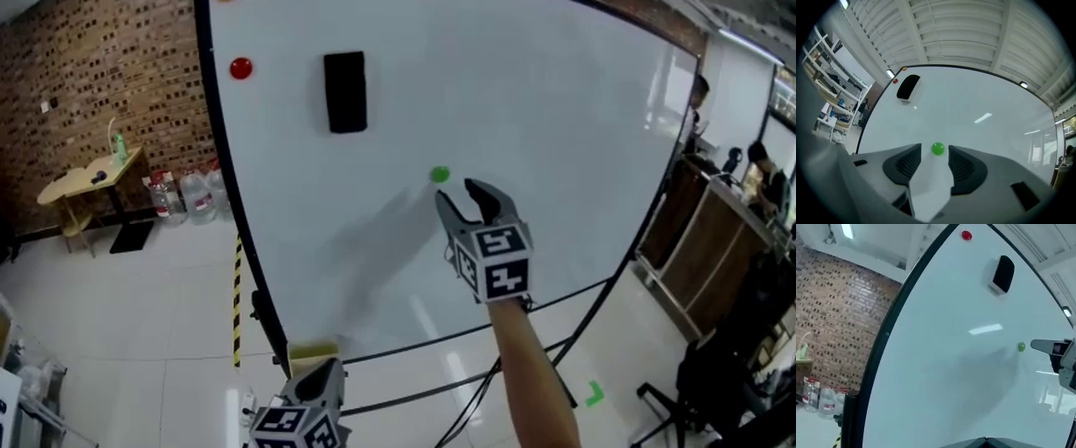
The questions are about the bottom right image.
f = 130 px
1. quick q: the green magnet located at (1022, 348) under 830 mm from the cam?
Yes
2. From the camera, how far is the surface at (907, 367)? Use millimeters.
Depth: 255 mm.
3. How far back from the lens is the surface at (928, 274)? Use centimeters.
30 cm.
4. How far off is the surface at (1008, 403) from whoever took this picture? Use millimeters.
303 mm or so.
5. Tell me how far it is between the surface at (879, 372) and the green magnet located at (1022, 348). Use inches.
It comes to 15 in.
